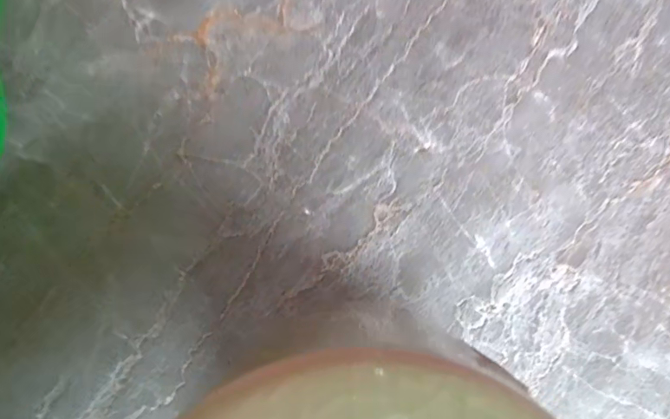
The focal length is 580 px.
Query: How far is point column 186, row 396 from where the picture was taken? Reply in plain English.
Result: It's roughly 18.8 centimeters from the lens.
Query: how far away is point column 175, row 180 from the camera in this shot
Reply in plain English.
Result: Estimated at 19.9 centimeters.
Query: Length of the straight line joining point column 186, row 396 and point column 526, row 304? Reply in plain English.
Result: Roughly 12.0 centimeters.
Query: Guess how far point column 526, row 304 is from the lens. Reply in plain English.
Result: The camera is 20.1 centimeters from point column 526, row 304.
